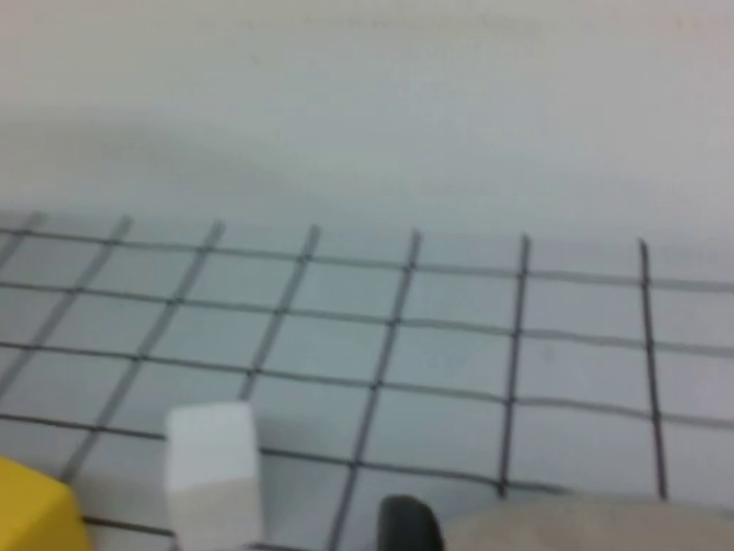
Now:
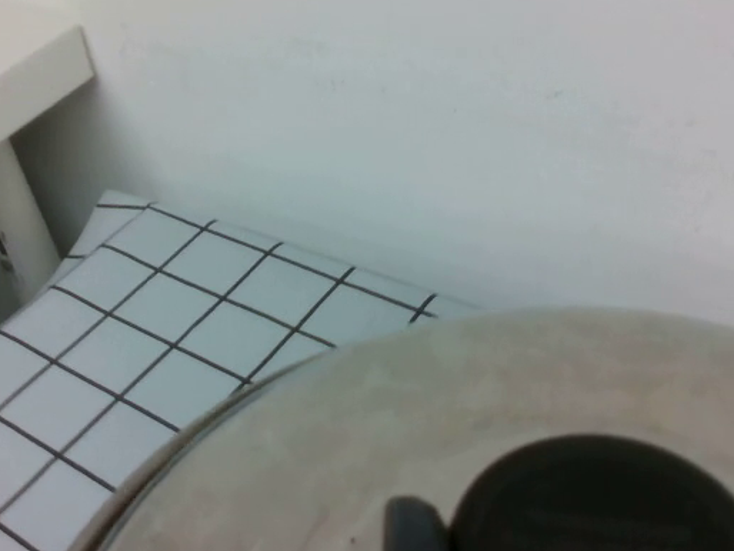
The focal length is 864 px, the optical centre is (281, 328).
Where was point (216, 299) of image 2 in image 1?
out of view
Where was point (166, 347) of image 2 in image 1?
out of view
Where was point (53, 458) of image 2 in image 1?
out of view
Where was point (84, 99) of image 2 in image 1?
out of view
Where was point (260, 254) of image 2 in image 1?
out of view
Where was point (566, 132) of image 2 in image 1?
out of view
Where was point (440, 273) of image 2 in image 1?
out of view
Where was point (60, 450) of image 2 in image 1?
out of view
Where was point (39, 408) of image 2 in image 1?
out of view
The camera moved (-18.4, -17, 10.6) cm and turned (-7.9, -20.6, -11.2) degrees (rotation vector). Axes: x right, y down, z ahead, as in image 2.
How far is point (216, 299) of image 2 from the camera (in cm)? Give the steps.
In image 1: out of view, so can't triangulate
Depth: about 46.0 cm
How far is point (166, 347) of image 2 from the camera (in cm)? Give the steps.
In image 1: out of view, so can't triangulate
Depth: about 43.3 cm
